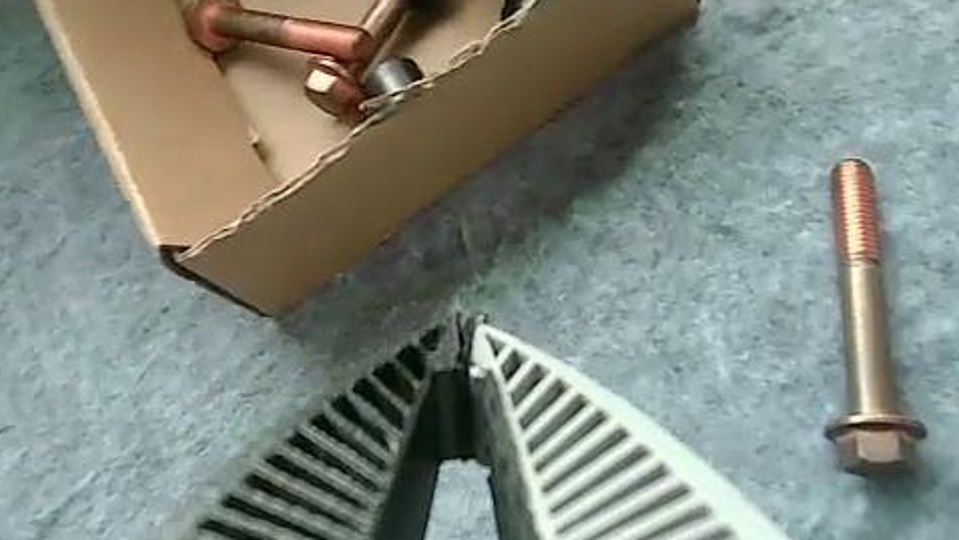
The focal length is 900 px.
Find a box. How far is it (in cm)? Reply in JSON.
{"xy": [95, 61], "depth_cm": 24.3}
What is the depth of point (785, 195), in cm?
22.9
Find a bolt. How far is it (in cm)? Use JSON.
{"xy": [855, 314], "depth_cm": 20.4}
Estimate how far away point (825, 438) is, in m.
0.203
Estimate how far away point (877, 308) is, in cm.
20.4
